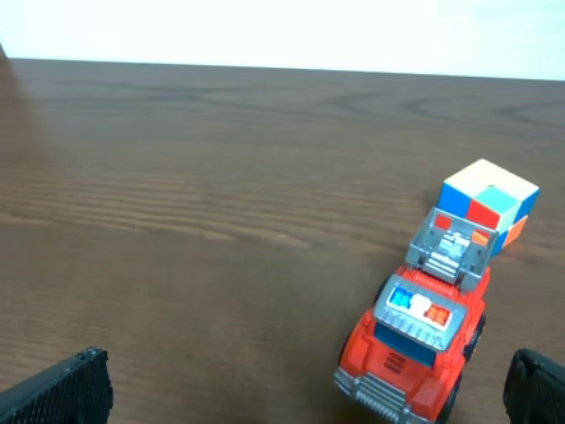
* **forward distance from the fingertips along the tool axis to the multicoloured cube (cm):** 20.3
* **side shift to align with the multicoloured cube (cm; positive means left):** -13.2
